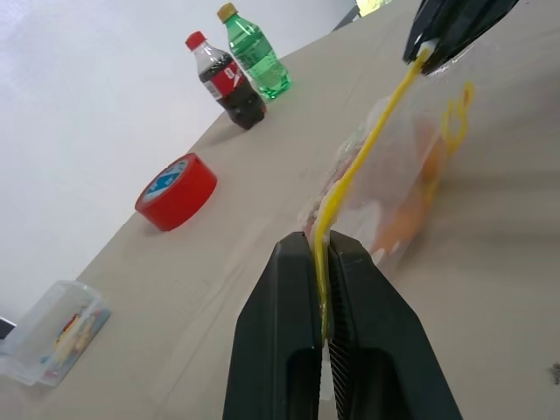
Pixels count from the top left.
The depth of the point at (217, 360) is 23.7 cm.
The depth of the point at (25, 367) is 37.0 cm.
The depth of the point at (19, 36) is 61.2 cm.
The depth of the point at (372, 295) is 6.8 cm.
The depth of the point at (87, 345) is 37.4 cm.
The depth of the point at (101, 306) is 39.3 cm.
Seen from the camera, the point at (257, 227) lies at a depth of 33.2 cm.
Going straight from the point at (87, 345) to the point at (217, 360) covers 22.2 cm.
